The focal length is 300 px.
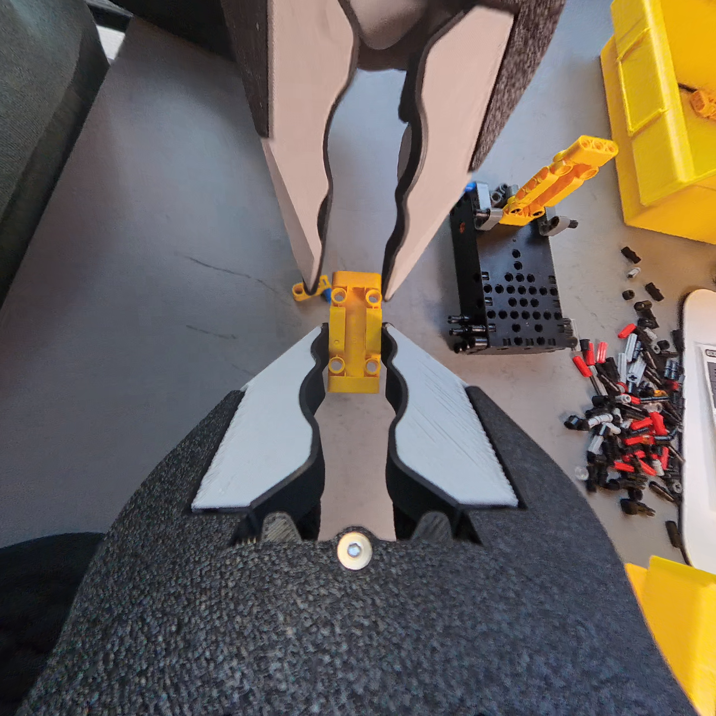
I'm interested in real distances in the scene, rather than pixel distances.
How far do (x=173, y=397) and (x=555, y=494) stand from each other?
0.163 m

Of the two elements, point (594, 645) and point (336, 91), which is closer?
point (594, 645)

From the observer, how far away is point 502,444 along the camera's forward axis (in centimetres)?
7.6

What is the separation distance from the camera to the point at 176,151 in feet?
0.586

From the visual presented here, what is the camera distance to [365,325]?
14.5 cm

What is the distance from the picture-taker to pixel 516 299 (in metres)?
0.183

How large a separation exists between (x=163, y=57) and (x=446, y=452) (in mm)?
280

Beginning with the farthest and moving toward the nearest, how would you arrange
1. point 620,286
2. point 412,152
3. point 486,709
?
point 620,286
point 412,152
point 486,709

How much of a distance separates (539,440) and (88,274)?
279mm

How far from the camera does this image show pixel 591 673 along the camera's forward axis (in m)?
0.040

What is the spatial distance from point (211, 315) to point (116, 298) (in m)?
0.046

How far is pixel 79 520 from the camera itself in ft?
0.445

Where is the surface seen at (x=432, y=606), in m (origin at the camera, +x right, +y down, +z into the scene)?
(0.011, 0.037, 0.045)

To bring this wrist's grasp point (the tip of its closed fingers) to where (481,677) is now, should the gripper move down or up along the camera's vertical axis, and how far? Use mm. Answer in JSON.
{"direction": "down", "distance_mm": 56}

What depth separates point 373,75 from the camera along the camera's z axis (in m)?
0.223

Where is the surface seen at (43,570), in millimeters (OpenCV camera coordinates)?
(-123, 83, 117)

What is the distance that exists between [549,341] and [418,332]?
0.260 feet

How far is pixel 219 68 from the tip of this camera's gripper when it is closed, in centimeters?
20.0

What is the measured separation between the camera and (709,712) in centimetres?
12.9

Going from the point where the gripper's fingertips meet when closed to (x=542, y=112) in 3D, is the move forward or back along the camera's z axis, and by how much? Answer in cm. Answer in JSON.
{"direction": "forward", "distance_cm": 10.4}

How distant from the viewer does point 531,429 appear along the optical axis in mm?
197

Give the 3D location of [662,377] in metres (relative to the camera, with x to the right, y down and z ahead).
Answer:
(0.230, 0.015, 0.227)

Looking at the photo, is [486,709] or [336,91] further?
[336,91]

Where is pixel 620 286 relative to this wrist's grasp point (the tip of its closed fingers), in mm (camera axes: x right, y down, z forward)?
(208, -42, 86)

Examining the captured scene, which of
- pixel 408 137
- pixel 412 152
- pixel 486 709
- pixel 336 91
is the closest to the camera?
pixel 486 709

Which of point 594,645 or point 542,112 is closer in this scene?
point 594,645

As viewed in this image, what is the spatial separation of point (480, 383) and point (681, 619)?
142mm
